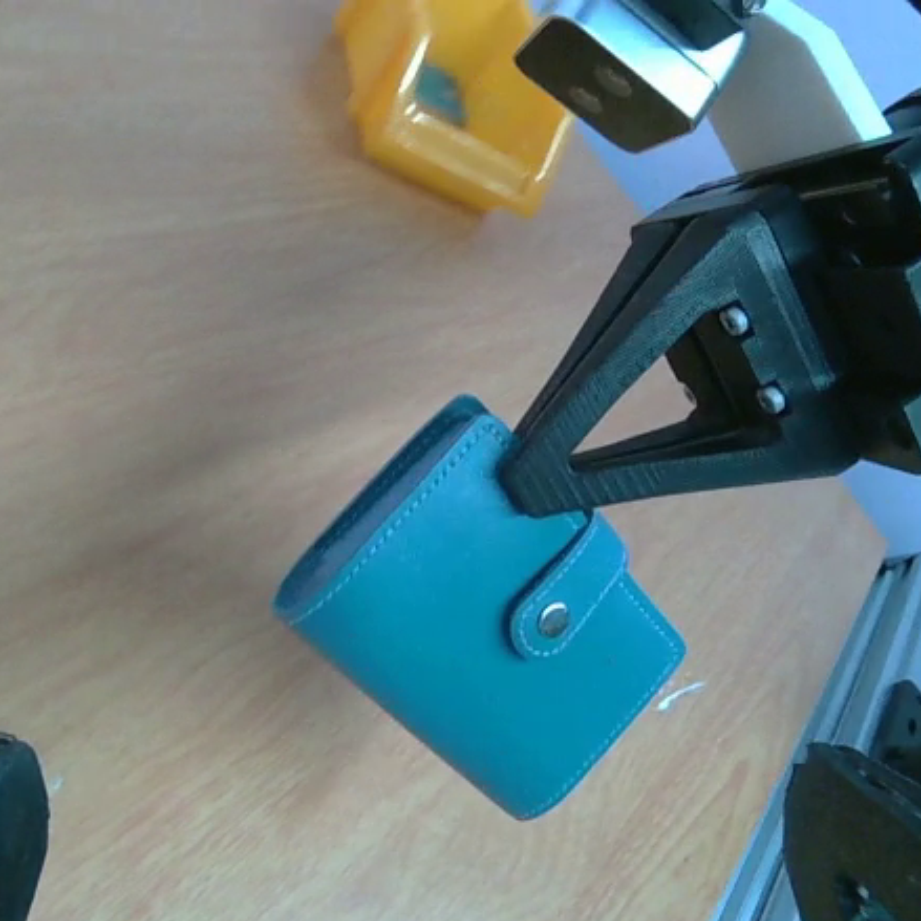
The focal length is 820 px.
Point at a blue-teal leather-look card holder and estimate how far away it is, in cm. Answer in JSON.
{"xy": [496, 628], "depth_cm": 21.0}
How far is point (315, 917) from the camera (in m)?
0.255
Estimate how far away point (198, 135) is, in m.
0.411
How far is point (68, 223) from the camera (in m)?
0.333
